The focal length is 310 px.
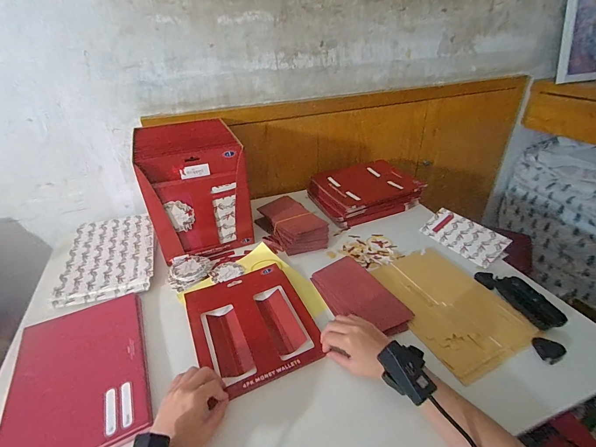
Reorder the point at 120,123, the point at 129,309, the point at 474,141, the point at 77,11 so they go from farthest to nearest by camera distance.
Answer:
the point at 474,141, the point at 120,123, the point at 77,11, the point at 129,309

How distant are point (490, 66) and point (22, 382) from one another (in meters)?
1.481

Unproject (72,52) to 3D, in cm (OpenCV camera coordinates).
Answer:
(-47.8, -36.3, 65.9)

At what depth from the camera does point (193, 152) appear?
2.013 feet

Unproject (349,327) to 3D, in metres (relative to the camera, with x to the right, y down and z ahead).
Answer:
(0.075, 0.152, 0.455)

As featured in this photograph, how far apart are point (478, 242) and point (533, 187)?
0.817m

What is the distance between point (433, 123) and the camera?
3.652ft

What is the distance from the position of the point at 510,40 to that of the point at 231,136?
3.462ft

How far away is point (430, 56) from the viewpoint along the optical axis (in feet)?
3.239

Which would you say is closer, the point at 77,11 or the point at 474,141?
the point at 77,11

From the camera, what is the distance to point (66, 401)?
435mm

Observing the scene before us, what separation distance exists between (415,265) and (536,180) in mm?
961

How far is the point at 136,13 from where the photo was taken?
2.190 feet

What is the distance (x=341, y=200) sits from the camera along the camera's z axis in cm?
80.8

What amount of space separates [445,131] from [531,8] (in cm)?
45.0

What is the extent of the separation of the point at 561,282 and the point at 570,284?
0.092ft

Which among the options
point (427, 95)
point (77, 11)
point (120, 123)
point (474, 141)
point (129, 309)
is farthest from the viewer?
point (474, 141)

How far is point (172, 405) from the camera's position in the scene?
15.02 inches

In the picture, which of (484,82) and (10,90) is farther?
(484,82)

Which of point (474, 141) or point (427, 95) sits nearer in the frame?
point (427, 95)

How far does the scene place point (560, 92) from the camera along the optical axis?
1.131 metres

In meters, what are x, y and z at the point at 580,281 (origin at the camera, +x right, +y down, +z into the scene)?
(1.081, 0.222, 1.189)

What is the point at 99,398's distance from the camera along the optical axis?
437 millimetres
